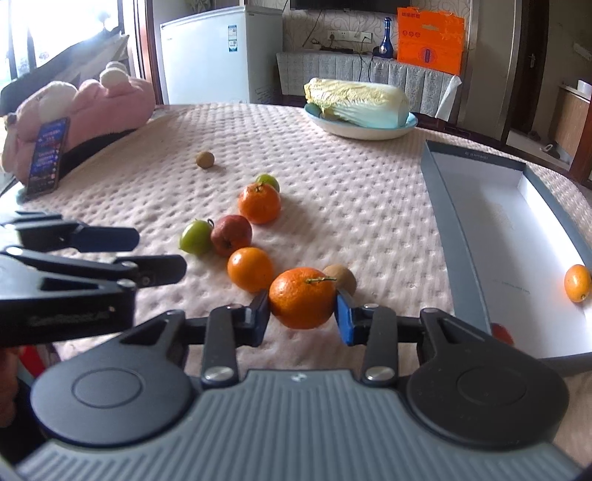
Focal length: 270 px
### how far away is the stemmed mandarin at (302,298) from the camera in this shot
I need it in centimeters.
12.4cm.

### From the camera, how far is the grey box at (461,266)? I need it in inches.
6.7in.

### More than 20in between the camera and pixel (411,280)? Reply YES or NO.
NO.

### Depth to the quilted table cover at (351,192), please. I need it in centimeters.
29.7cm.

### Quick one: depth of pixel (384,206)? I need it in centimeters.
27.8cm.

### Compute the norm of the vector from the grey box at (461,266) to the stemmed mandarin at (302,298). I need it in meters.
0.124m.

